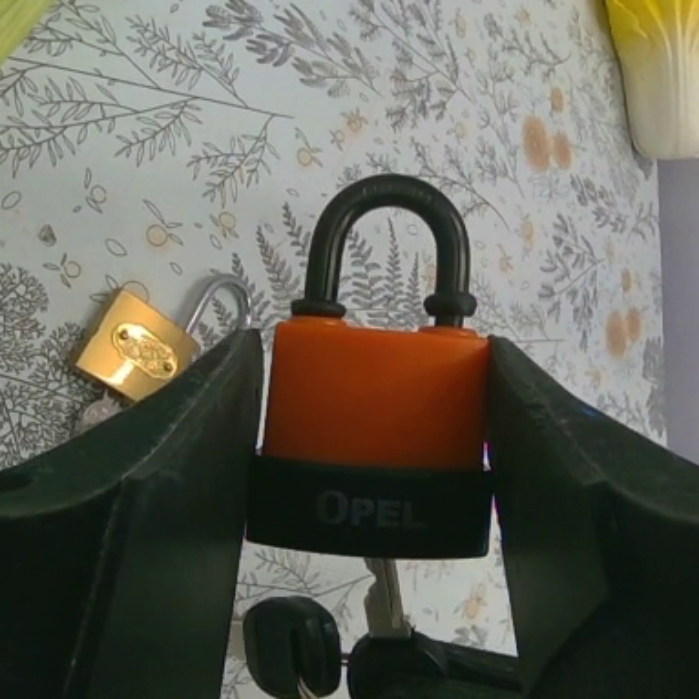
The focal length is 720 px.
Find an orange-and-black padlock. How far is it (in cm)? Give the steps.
Location: (369, 469)
Endpoints: (365, 554), (395, 176)
Apparent span = sqrt((395 - 365)^2 + (554 - 176)^2) = 379 px
Real span ≈ 7.1 cm
Depth = focal length * real span / apparent span = 720 * 7.1 / 379 = 13.5 cm
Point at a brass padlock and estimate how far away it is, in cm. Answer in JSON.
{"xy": [134, 351], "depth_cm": 24.2}
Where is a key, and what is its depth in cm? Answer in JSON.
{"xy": [382, 603], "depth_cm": 15.1}
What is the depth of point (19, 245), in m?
0.227
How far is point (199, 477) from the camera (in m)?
0.095
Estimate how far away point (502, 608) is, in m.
0.421
